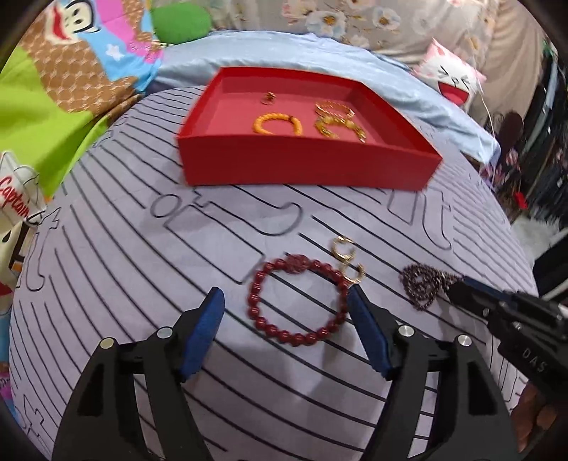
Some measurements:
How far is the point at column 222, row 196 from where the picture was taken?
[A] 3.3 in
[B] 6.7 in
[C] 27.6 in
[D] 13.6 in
[B]
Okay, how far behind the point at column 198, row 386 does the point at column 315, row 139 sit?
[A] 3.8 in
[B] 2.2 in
[B]
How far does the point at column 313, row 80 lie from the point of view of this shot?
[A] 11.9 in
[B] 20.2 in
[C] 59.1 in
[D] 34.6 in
[A]
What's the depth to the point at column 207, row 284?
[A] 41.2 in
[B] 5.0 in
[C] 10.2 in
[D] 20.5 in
[B]
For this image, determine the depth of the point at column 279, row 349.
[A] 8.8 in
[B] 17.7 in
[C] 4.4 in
[C]
